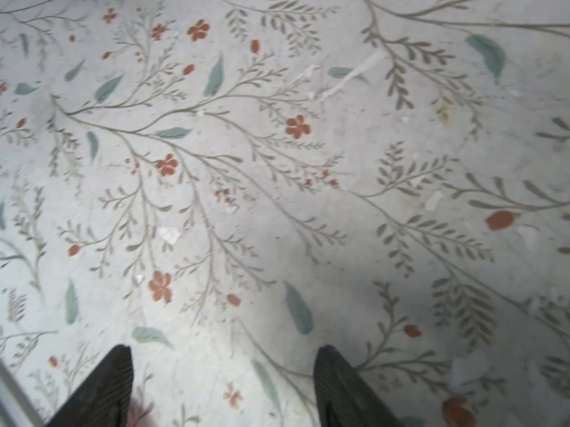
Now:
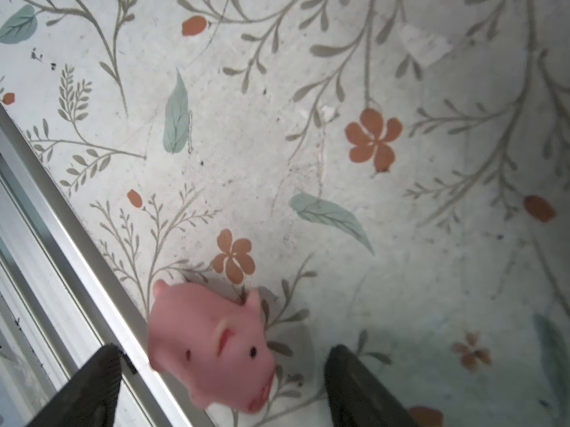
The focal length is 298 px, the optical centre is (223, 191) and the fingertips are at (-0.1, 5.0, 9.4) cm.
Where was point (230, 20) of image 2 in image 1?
[89, 243]
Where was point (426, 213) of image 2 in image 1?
[191, 318]
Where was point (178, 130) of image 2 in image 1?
[72, 310]
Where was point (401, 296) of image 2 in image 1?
[194, 373]
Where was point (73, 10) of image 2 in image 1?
[14, 256]
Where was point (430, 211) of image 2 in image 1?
[193, 317]
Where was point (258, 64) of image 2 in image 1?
[105, 262]
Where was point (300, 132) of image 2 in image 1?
[129, 292]
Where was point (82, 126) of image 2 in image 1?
[21, 323]
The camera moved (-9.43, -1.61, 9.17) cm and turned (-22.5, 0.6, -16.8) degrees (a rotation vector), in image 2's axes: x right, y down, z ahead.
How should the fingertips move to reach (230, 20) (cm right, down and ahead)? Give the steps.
In image 1: (89, 243)
Lens distortion: small
Without the rotation = (89, 243) rotated by (22.5, -0.6, 16.8) degrees = (88, 82)
Shift in x = 88 - 230 = -142 px
Pixels from centre = 88 - 223 = -135 px
Depth = (focal length * move right - pixels from centre * move ahead) / shift = (298 * (-9.43) - (-135) * 9.17) / (-142) = (-2810.14 - (-1237.95)) / (-142) = -1572.19 / (-142) = 11.1 cm
Right of the camera: about 0.3 cm
Down from the camera: about -6.0 cm
From the fingertips = (right, down, depth) - fingertips = (0.3, -6.0, 11.1) - (-0.1, 5.0, 9.4) = (0.4, -11.0, 1.7) cm
Would the fingertips close on that exact spot? no
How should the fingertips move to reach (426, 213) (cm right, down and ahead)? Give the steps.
In image 1: (191, 318)
Lens distortion: small
Without the rotation = (191, 318) rotated by (22.5, -0.6, 16.8) degrees = (174, 182)
Shift in x = 174 - 426 = -252 px
Pixels from centre = 174 - 223 = -49 px
Depth = (focal length * move right - pixels from centre * move ahead) / shift = (298 * (-9.43) - (-49) * 9.17) / (-252) = (-2810.14 - (-449.33)) / (-252) = -2360.81 / (-252) = 9.4 cm
Right of the camera = (x - centre x) * depth / focal length = (426 - 223) * 9.4 / 298 = 6.4 cm
Down from the camera = (y - centre y) * depth / focal length = (213 - 191) * 9.4 / 298 = 0.7 cm
From the fingertips = (right, down, depth) - fingertips = (6.4, 0.7, 9.4) - (-0.1, 5.0, 9.4) = (6.5, -4.3, 0.0) cm
Would the fingertips close on that exact spot? no
